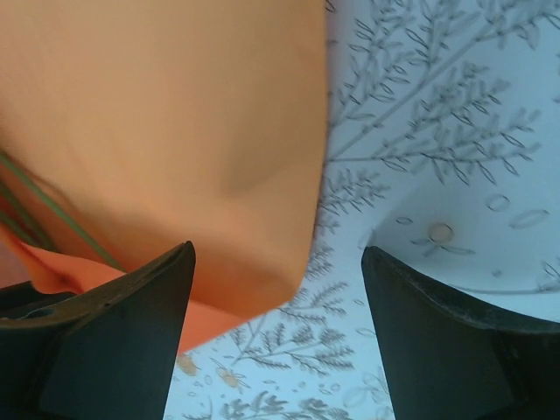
Within 3 cm, is the end effector aimed at the orange paper at pixel x=168, y=118? Answer yes or no. No.
Need depth of the orange paper at pixel x=168, y=118 from the camera. Use centimetres. Tell me briefly. The distance from the camera to the orange paper at pixel x=168, y=118 is 16.7 cm.
